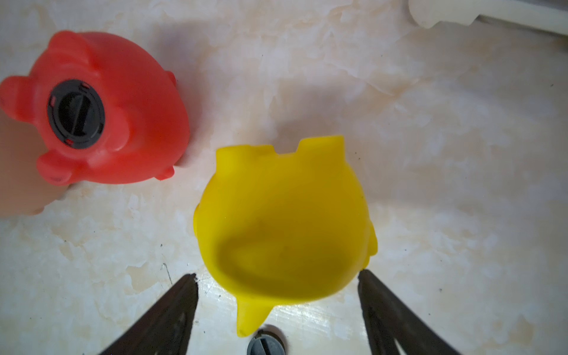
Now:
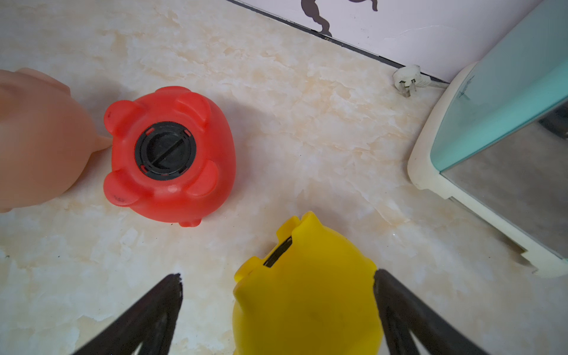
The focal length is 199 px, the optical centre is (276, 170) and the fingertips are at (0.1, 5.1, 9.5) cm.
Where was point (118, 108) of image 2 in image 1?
[7, 90]
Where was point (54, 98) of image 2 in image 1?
out of view
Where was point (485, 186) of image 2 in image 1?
out of view
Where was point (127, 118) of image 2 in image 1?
[20, 97]
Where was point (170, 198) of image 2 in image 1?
[107, 161]
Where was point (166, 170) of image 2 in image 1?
[87, 135]
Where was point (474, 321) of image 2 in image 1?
[517, 175]
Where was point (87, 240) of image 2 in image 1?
[106, 214]
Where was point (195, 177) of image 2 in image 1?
[111, 131]
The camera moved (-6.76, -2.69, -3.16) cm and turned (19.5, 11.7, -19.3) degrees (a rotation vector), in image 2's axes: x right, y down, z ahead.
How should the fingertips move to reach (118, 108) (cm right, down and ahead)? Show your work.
Match in image 1: (7, 90)
Lens distortion: small
Without the rotation = (7, 90) rotated by (-19.5, -11.7, 19.3) degrees = (-37, 46)
Disparity in x = -37 - 118 = -155 px
Pixels from centre = -37 - 276 = -313 px
Depth = (focal length * move right - pixels from centre * move ahead) / disparity = (199 * (-6.76) - (-313) * (-3.16)) / (-155) = (-1345.24 - 989.08) / (-155) = -2334.32 / (-155) = 15.1 cm
Right of the camera ~ -12.0 cm
Down from the camera ~ -4.4 cm
From the fingertips = (right, down, depth) - fingertips = (-12.0, -4.4, 15.1) - (0.1, 5.1, 9.5) = (-12.1, -9.5, 5.6) cm
Between the fingers? no
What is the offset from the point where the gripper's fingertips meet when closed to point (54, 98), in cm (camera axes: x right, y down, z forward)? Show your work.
Match in image 1: out of view, so can't triangulate
Depth by eye ~ 17.6 cm
Right of the camera ~ -19.7 cm
Down from the camera ~ -6.0 cm
From the fingertips = (right, down, depth) - fingertips = (-19.7, -6.0, 17.6) - (0.1, 5.1, 9.5) = (-19.8, -11.1, 8.1) cm
Between the fingers? no
